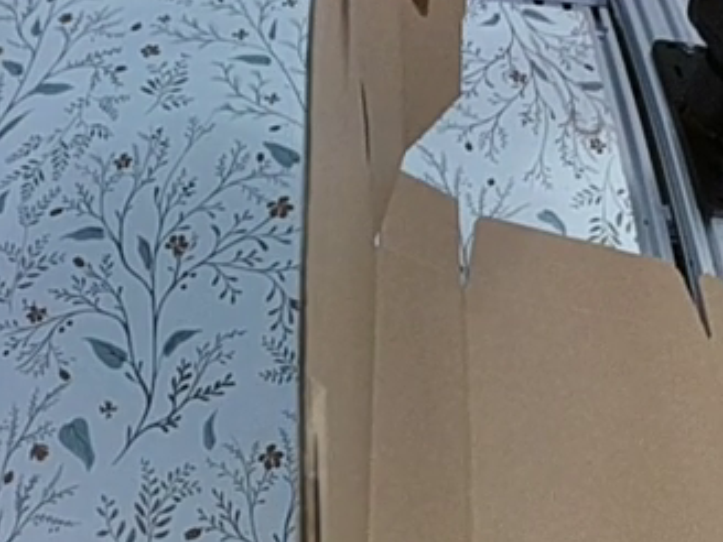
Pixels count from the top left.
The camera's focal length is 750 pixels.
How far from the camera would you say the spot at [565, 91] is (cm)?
59.9
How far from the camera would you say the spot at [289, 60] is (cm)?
60.3
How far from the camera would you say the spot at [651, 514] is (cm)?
39.5
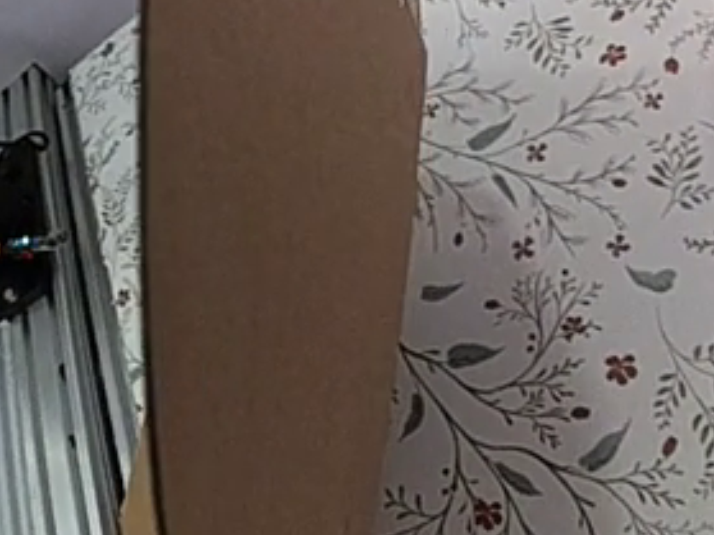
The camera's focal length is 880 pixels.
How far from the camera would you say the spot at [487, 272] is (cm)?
48.6
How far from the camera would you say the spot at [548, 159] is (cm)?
49.8
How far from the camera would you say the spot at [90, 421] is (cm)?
57.8
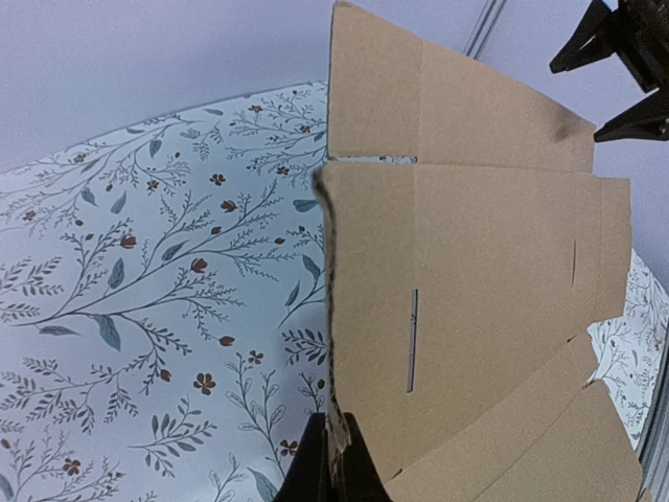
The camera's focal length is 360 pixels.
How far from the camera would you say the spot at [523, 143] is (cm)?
20.7
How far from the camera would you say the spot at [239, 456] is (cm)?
22.1
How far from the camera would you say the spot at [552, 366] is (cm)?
30.2
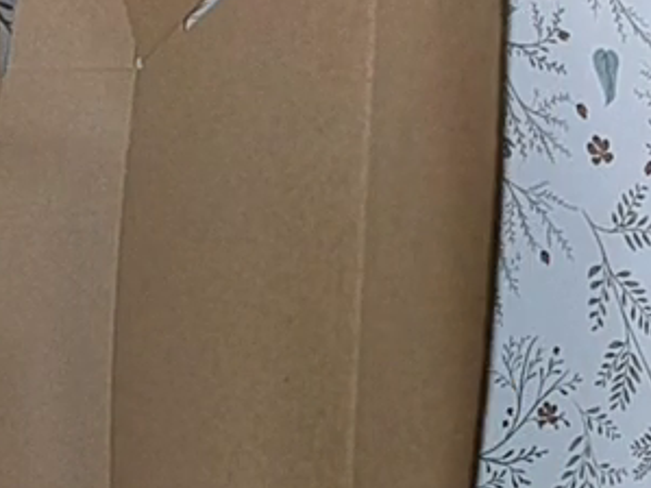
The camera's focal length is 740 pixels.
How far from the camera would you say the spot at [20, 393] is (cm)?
26.8
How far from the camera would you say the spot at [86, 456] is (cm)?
27.1
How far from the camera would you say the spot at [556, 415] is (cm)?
36.1
